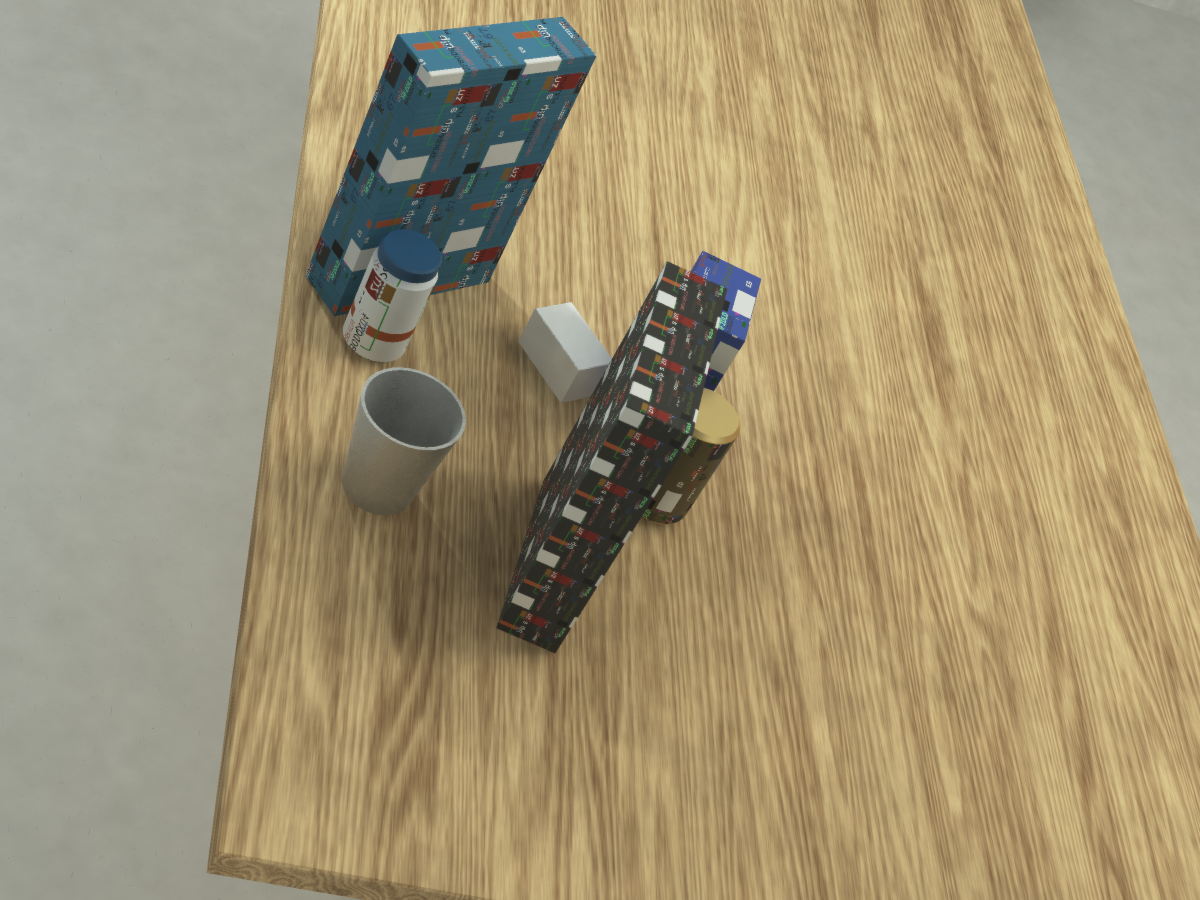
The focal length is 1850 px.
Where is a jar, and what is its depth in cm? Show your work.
Position in the image: (392, 295)
Opposite edges: (364, 357), (419, 233)
Size in the image = sqrt((419 - 364)^2 + (357 - 233)^2) = 136 px
Real size: about 12.5 cm
Distance = focal length * real size / size in the image = 1850 * 12.5 / 136 = 170.0 cm
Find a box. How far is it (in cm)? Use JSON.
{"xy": [615, 457], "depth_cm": 137.3}
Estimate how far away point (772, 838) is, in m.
1.492
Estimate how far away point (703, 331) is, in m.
1.430
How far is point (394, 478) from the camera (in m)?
1.514
